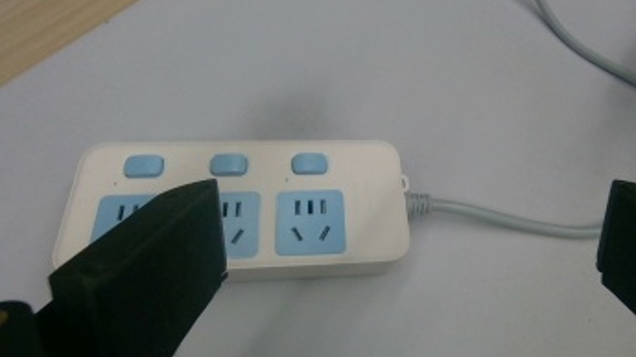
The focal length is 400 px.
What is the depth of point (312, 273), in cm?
20.8
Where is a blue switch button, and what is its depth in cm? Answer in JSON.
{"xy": [310, 162], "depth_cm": 21.6}
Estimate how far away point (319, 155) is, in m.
0.219
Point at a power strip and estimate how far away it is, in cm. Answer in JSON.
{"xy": [312, 208], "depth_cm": 20.6}
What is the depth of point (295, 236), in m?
0.199
